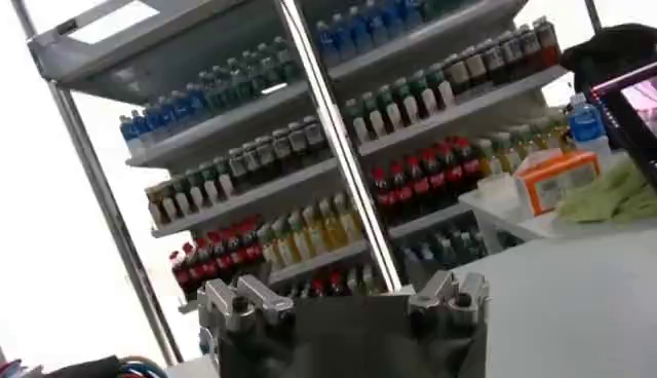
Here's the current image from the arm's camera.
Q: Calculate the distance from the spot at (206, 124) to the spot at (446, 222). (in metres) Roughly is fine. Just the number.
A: 1.1
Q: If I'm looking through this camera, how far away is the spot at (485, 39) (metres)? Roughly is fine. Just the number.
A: 1.6
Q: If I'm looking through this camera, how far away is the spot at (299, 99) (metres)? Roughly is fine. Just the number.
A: 1.5
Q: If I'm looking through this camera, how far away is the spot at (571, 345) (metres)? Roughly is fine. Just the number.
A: 0.4
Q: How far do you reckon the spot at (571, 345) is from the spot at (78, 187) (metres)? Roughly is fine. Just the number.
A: 2.7
